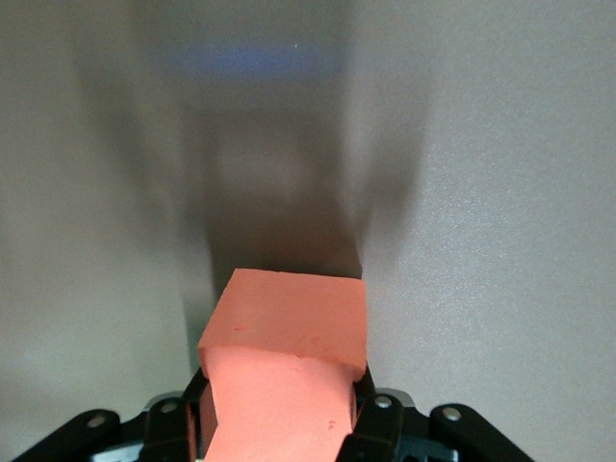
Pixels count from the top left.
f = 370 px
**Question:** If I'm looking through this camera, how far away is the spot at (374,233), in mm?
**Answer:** around 173 mm

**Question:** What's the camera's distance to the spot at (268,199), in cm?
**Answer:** around 17.4 cm

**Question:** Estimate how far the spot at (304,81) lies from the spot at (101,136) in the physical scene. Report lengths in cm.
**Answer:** around 10.2 cm

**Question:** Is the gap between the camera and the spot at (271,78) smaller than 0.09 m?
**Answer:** no

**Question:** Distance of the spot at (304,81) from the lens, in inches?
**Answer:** around 6.0 in

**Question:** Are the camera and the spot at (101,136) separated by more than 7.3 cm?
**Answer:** yes

